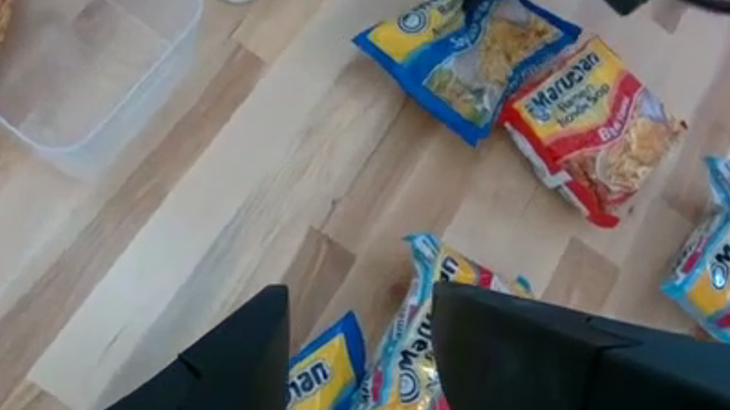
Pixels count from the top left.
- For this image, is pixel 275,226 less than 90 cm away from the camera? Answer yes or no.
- yes
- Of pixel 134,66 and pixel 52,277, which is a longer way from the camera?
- pixel 134,66
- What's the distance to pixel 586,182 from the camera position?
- 45.6 cm
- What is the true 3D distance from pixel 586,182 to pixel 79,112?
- 36.8 cm
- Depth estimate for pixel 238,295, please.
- 38.9 cm
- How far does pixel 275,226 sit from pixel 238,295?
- 5.5 cm
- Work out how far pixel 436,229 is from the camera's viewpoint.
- 44.5 cm
